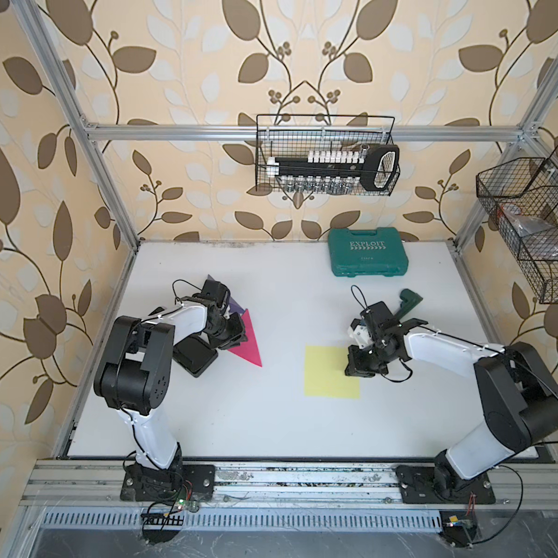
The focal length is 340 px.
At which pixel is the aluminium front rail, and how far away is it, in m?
(335, 484), 0.759 m
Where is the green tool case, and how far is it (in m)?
(367, 250), 1.138 m
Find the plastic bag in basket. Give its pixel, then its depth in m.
(538, 238), 0.711 m
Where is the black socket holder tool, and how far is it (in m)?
(372, 167), 0.855 m
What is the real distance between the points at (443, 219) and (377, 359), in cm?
66.7
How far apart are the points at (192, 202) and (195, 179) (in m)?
0.087
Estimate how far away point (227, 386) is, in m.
1.152
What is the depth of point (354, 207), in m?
1.154
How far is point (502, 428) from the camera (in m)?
0.475
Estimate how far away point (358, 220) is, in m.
1.197
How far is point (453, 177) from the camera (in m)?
1.053
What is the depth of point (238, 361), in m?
0.948
